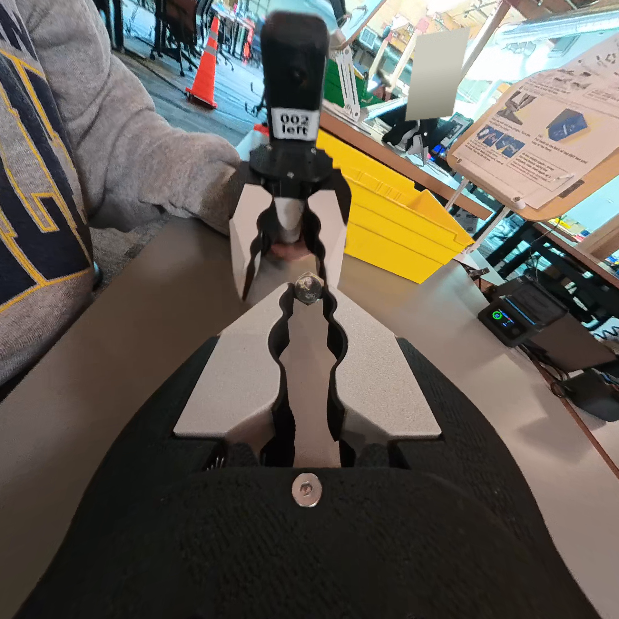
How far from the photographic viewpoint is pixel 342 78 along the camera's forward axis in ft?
2.541

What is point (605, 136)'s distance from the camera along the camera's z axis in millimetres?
489

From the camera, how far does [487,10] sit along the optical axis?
467.0cm

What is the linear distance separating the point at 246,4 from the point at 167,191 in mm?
6863

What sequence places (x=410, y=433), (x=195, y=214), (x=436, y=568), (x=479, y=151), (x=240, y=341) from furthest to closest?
(x=479, y=151), (x=195, y=214), (x=240, y=341), (x=410, y=433), (x=436, y=568)

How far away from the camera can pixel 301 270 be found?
0.328 metres

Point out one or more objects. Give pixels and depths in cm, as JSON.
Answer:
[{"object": "lit screen", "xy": [506, 317], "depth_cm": 43.0}, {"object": "instruction board", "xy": [535, 134], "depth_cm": 57.2}]

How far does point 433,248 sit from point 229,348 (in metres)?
0.384

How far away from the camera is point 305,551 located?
43 millimetres

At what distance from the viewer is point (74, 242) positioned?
19.4cm

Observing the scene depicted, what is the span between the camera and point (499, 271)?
2.285 meters

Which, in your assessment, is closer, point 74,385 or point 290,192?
point 74,385

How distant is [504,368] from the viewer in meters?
0.384

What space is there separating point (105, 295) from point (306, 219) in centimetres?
16.4

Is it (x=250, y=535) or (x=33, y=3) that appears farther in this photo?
(x=33, y=3)

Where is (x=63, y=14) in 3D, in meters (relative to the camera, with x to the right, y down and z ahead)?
(-0.180, -0.216, 0.191)

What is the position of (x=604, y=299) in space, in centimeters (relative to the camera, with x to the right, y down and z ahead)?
(157.4, -5.2, 138.4)

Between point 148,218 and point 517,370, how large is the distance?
553 mm
